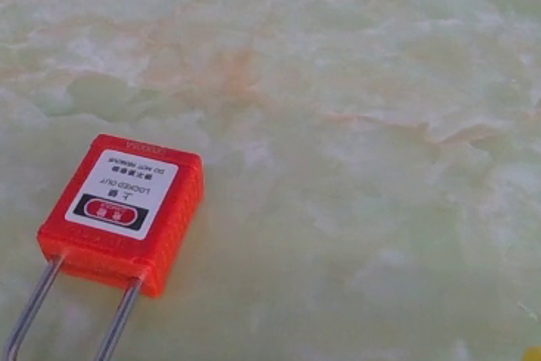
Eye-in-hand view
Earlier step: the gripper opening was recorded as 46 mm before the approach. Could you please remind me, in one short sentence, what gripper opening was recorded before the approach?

The recorded gripper opening was 46 mm.

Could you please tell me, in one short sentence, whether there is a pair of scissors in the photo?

No, there is no pair of scissors in view.

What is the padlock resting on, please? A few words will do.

On a marble-patterned surface

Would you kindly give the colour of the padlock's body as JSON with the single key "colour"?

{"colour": "red"}

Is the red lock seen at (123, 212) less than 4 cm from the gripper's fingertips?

No

